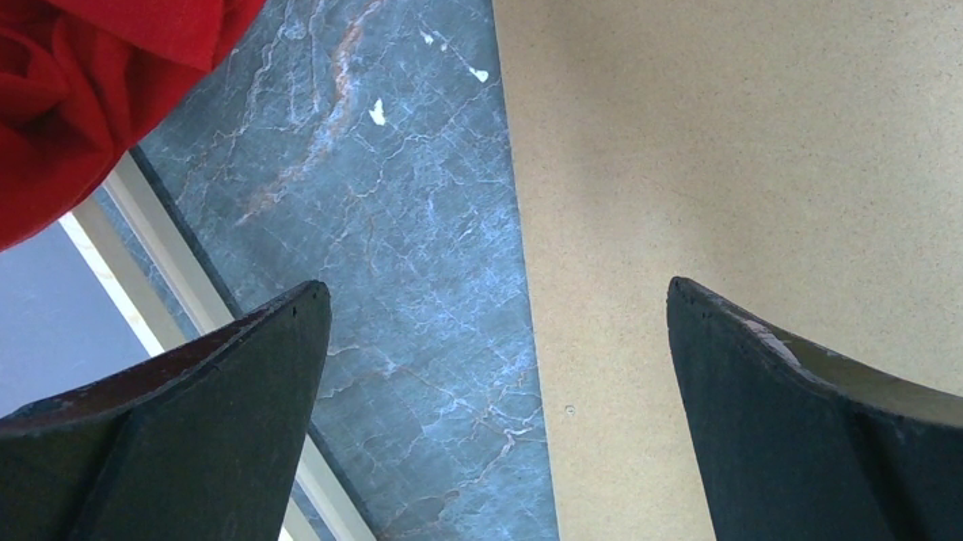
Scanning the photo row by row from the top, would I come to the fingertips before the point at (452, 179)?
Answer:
no
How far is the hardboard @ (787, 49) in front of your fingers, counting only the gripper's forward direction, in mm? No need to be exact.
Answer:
82
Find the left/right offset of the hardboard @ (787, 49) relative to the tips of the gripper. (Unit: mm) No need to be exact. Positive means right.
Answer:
+95
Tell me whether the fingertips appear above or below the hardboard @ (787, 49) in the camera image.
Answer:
below
